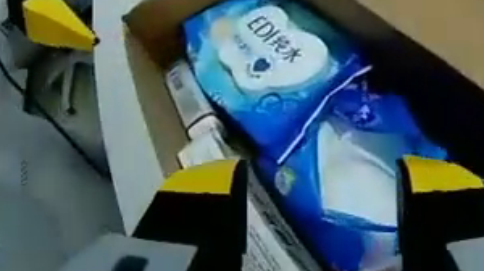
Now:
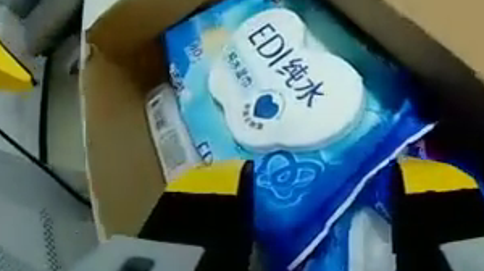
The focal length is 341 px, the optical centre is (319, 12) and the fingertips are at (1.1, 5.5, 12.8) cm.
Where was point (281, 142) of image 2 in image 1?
[272, 86]
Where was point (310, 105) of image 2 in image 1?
[292, 62]
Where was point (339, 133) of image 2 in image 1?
[311, 78]
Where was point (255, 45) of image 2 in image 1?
[252, 30]
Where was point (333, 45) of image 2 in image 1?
[307, 26]
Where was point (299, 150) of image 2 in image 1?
[284, 91]
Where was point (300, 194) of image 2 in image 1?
[286, 115]
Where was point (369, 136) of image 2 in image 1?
[331, 79]
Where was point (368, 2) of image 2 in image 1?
out of view
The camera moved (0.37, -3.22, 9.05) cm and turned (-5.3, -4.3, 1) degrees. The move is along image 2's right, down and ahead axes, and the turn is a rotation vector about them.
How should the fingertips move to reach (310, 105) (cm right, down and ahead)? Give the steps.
Match in image 1: (292, 62)
Lens distortion: small
Corrected for the turn = (292, 62) rotated by (5.3, 4.3, -1) degrees = (318, 30)
Parallax in y = 30 - 105 = -75 px
Pixels from centre = 30 - 12 = 18 px
Depth = (focal length * move down - pixels from centre * move ahead) / parallax = (341 * (-3.22) - 18 * 9.05) / (-75) = (-1098.02 - 162.9) / (-75) = -1260.92 / (-75) = 16.8 cm
Right of the camera = (x - centre x) * depth / focal length = (310 - 319) * 16.8 / 341 = -0.4 cm
Down from the camera = (y - centre y) * depth / focal length = (105 - 12) * 16.8 / 341 = 4.6 cm
Offset = (right, down, depth) - fingertips = (-0.4, 4.6, 16.8) - (1.1, 5.5, 12.8) = (-1.5, -0.9, 4.0) cm
If I closed now, would that point be between the fingertips? no
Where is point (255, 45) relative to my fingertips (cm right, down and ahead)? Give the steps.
Match in image 1: (252, 30)
Lens distortion: small
Corrected for the turn = (252, 30) rotated by (5.3, 4.3, -1) degrees = (278, -1)
Parallax in y = -1 - 45 = -46 px
Pixels from centre = -1 - 12 = -13 px
Depth = (focal length * move down - pixels from centre * move ahead) / parallax = (341 * (-3.22) - (-13) * 9.05) / (-46) = (-1098.02 - (-117.65)) / (-46) = -980.37 / (-46) = 21.3 cm
Right of the camera = (x - centre x) * depth / focal length = (255 - 319) * 21.3 / 341 = -4.0 cm
Down from the camera = (y - centre y) * depth / focal length = (45 - 12) * 21.3 / 341 = 2.1 cm
Offset = (right, down, depth) - fingertips = (-4.0, 2.1, 21.3) - (1.1, 5.5, 12.8) = (-5.1, -3.4, 8.5) cm
If I closed now, would that point be between the fingertips? no
